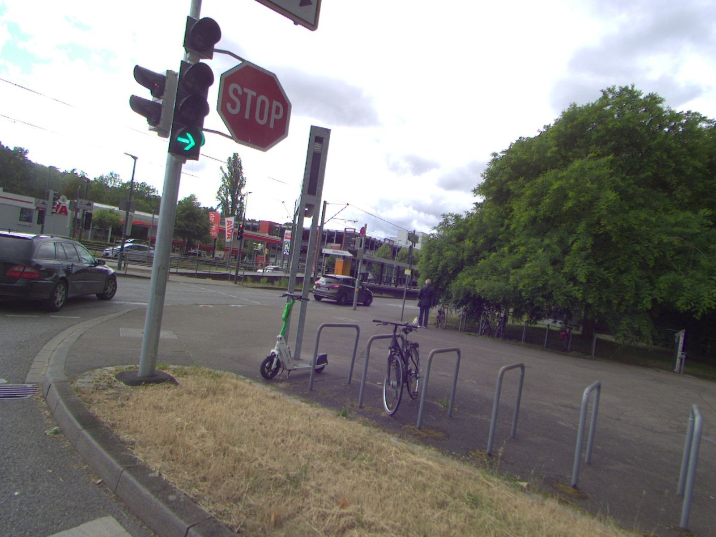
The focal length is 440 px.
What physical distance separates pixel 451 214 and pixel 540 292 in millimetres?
7541

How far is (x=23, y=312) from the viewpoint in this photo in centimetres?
875

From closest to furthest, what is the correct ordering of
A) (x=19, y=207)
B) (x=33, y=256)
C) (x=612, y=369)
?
1. (x=33, y=256)
2. (x=612, y=369)
3. (x=19, y=207)

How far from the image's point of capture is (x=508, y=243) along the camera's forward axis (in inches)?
735

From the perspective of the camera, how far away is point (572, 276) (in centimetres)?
1472

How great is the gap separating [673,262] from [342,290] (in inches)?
564

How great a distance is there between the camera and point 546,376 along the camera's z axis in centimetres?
989

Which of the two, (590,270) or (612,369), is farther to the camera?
(590,270)

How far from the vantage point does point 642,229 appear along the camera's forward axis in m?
15.5

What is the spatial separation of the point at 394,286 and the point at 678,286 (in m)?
38.8

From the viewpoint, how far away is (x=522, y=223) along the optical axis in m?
17.3

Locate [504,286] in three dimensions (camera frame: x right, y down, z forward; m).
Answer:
(5.05, 0.59, 15.03)

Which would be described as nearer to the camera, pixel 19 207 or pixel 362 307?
pixel 362 307

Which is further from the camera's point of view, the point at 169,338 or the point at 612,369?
the point at 612,369

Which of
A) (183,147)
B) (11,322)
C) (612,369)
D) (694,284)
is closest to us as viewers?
(183,147)

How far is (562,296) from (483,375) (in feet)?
21.6

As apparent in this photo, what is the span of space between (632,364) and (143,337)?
50.5 feet

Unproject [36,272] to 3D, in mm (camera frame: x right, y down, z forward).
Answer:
(-6022, 73, 8413)

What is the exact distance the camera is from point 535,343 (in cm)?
1734

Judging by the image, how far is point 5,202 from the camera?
46955 millimetres

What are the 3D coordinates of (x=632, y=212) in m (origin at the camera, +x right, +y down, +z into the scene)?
(10.12, -1.96, 16.05)

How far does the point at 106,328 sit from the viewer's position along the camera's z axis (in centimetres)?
820

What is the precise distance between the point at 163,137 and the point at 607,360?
15.9m
